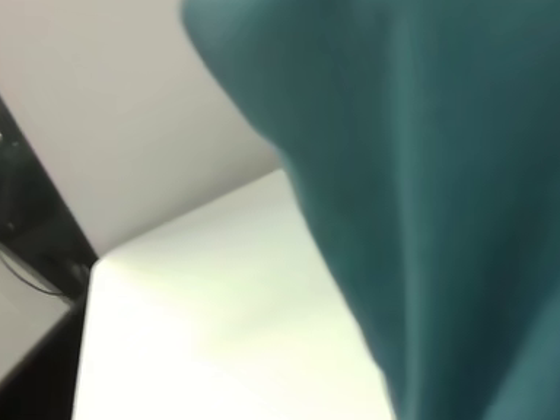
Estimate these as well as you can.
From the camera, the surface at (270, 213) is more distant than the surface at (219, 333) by 13.3 centimeters.
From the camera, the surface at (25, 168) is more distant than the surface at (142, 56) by 85.5 centimeters.
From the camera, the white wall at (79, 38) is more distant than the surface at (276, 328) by 18.8 centimeters.
